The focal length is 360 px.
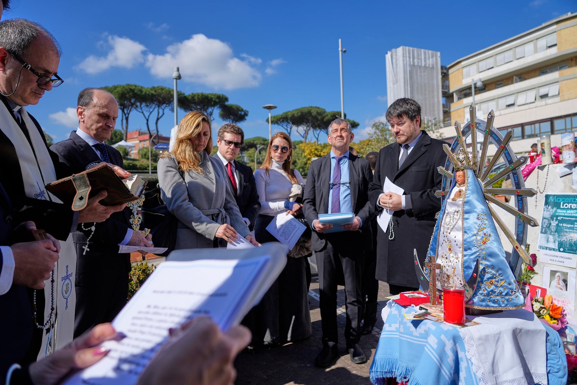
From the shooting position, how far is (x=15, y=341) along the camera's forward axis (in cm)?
138

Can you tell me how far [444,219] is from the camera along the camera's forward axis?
7.61ft

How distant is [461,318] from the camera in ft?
6.52

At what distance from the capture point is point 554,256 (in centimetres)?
362

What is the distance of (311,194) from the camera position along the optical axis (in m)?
3.89

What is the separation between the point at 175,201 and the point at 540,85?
42633mm

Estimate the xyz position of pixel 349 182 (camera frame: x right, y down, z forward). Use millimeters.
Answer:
(626, -97, 3711)

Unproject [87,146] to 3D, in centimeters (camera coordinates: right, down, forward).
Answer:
(-146, -34, 264)

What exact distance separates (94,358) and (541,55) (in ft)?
149

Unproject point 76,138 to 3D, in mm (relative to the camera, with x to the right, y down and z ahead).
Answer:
(-1547, -390, 2656)

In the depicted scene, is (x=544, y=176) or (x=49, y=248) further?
(x=544, y=176)

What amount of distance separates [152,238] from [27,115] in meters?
1.34

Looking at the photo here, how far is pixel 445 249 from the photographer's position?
2256mm

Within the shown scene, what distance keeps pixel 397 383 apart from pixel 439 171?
1434 mm

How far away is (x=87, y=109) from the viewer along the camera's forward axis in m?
2.73

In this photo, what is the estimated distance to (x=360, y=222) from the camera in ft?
11.3

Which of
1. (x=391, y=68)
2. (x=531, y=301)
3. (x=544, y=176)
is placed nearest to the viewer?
(x=531, y=301)

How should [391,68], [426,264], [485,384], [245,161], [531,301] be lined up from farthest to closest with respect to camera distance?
[245,161] → [391,68] → [531,301] → [426,264] → [485,384]

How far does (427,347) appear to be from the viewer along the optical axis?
1.95 meters

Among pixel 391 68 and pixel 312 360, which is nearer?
pixel 312 360

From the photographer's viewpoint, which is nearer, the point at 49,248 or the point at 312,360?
the point at 49,248

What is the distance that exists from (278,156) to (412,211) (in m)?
1.78

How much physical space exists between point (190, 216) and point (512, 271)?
234 centimetres
